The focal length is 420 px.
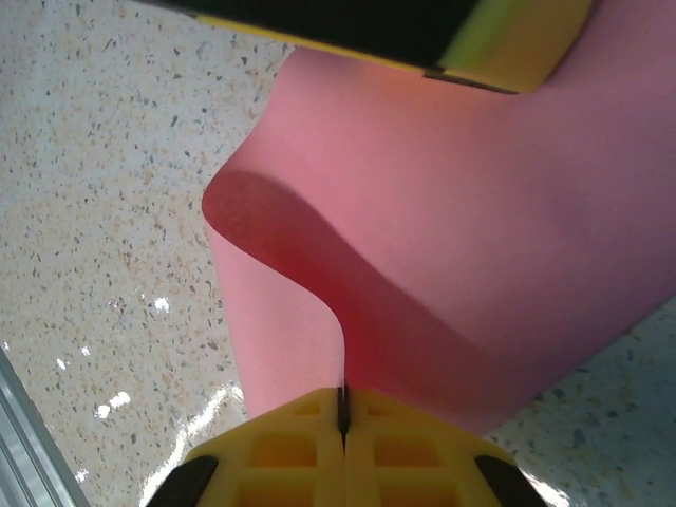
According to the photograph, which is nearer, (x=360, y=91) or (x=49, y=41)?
(x=360, y=91)

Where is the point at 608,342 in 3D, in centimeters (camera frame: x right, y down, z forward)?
(5.3, 1.7, 8.1)

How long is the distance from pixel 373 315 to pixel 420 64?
0.068 metres

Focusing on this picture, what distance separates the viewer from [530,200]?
8.4 cm

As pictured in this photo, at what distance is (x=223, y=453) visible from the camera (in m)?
0.064

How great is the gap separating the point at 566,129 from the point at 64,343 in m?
0.223

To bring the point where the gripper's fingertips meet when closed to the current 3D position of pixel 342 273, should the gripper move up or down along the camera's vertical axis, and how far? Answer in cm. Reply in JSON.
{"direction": "up", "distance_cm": 3.1}

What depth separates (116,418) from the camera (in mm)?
181

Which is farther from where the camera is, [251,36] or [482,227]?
[251,36]

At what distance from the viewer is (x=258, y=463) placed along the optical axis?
69 millimetres

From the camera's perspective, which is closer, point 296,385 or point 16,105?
point 296,385

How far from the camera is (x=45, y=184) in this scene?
0.191 meters

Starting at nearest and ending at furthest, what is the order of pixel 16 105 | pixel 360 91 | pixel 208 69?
pixel 360 91 → pixel 208 69 → pixel 16 105

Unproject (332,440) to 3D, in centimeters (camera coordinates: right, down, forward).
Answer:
(-0.1, 3.0, 6.7)

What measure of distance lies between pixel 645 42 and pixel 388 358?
0.271ft

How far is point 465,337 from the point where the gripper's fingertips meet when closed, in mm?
32

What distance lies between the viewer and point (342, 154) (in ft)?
0.347

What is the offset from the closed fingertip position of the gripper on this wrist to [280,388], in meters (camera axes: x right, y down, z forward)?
(-0.018, 0.003, 0.026)

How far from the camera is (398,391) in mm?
104

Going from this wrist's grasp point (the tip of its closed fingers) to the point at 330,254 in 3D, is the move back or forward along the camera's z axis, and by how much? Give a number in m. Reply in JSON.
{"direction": "forward", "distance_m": 0.019}

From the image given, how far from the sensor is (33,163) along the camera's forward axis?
0.194 metres

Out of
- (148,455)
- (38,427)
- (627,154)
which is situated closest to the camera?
(627,154)

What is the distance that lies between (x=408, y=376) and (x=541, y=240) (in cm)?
4.5

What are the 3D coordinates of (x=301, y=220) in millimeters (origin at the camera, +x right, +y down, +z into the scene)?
(-11, -10, 115)

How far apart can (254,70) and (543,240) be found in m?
0.091

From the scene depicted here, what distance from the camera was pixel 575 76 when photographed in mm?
78

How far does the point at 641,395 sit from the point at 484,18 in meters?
0.075
